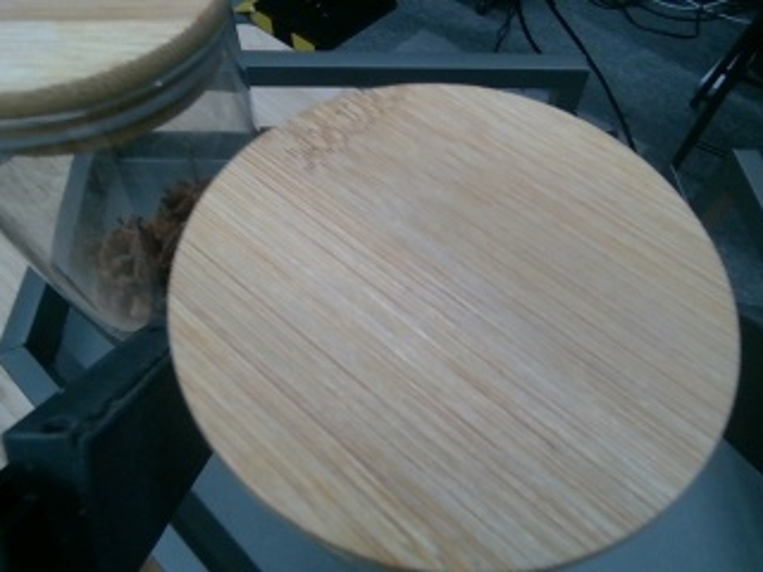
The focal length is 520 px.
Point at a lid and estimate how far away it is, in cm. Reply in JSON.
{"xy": [451, 322], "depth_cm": 6.2}
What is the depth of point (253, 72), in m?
0.237
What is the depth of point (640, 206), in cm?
7.2
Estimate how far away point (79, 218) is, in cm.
9.9
